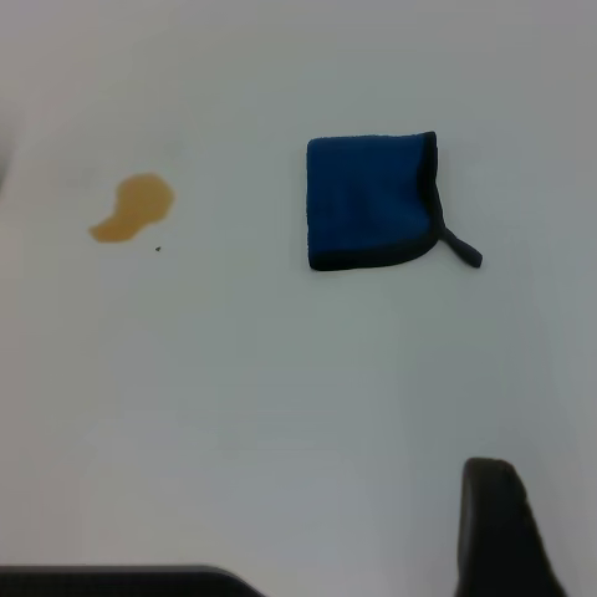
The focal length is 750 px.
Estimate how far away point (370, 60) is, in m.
0.692
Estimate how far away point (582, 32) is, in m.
0.693
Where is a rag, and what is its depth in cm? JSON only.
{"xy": [368, 200], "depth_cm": 59.6}
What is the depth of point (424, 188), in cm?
59.9
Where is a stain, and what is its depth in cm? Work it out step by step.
Pixel: (132, 209)
Opposite edges: (89, 233), (168, 183)
Apparent size = √((168 − 89)² + (233 − 183)²) = 93 px
True size ≈ 7.6 cm
Distance = focal length × true size / apparent size = 750 × 7.6 / 93 = 61.3 cm
